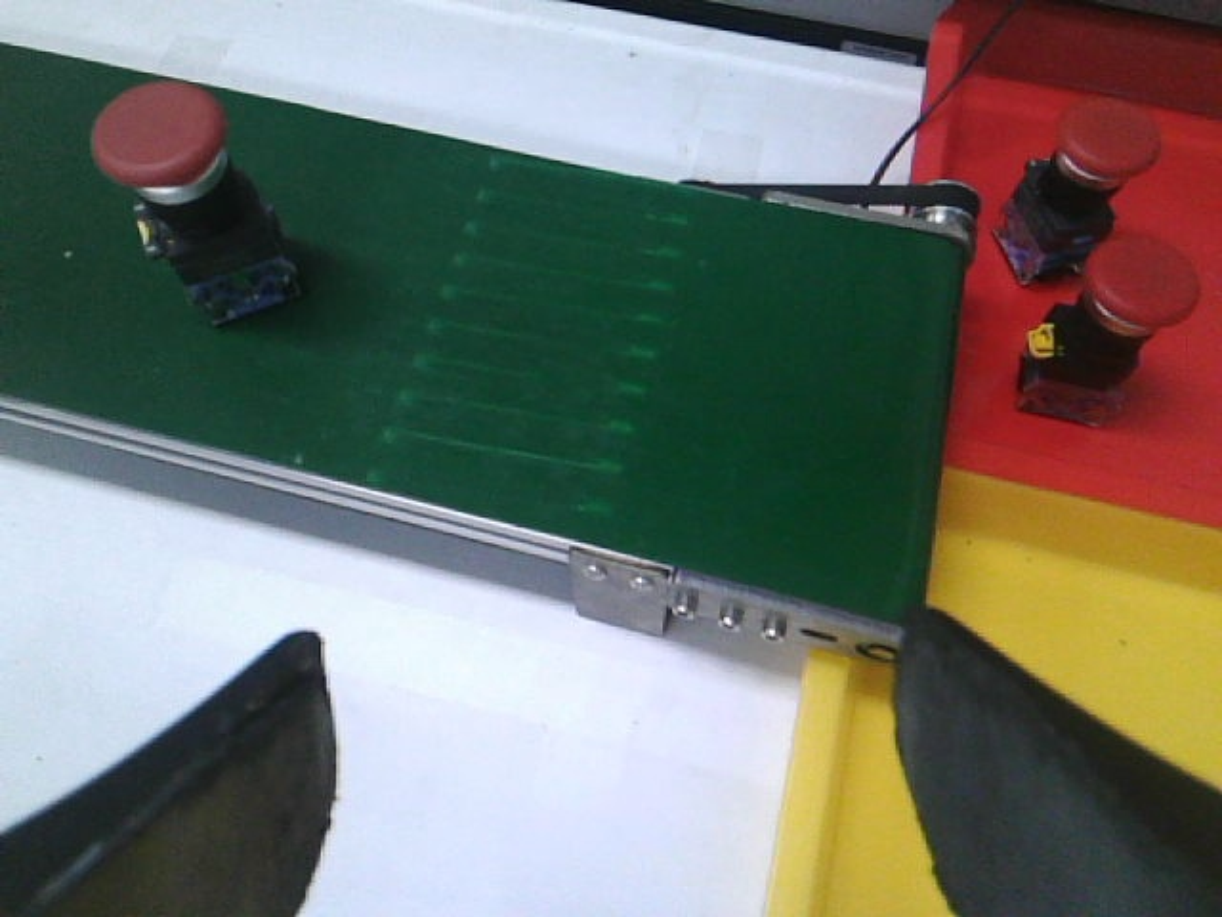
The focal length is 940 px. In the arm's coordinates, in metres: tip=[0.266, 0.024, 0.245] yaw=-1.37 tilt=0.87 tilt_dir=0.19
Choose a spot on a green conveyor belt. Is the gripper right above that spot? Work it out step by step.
Green conveyor belt: at (690, 377)
Where the gripper would land: (622, 868)
Gap right in the picture ≈ 0.026 m
Gap up in the picture ≈ 0.148 m
Picture right, in the arm's axes = (cos(yaw), sin(yaw)) = (cos(-1.37), sin(-1.37)) = (0.199, -0.980)
Picture up, in the arm's axes = (-sin(yaw), cos(yaw)) = (0.980, 0.199)
Move = gap right · picture right + gap up · picture up = 0.026 · (0.199, -0.980) + 0.148 · (0.980, 0.199) = (0.150, 0.004) m
New position = tip + move = (0.266, 0.024) + (0.150, 0.004) = (0.416, 0.028) m
Distance to move = √(0.150² + 0.004²) = 0.150 m
Lined up (within 0.02 m)? 0.150 ≥ 0.02, so no
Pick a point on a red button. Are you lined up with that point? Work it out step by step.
Red button: at (159, 134)
Where the gripper would land: (622, 868)
Gap right in the picture ≈ -0.134 m
Gap up in the picture ≈ 0.190 m
Picture right, in the arm's axes = (cos(yaw), sin(yaw)) = (cos(-1.37), sin(-1.37)) = (0.199, -0.980)
Picture up, in the arm's axes = (-sin(yaw), cos(yaw)) = (0.980, 0.199)
Move = gap right · picture right + gap up · picture up = -0.134 · (0.199, -0.980) + 0.190 · (0.980, 0.199) = (0.160, 0.169) m
New position = tip + move = (0.266, 0.024) + (0.160, 0.169) = (0.426, 0.193) m
Distance to move = √(0.160² + 0.169²) = 0.233 m
Lined up (within 0.02 m)? 0.233 ≥ 0.02, so no
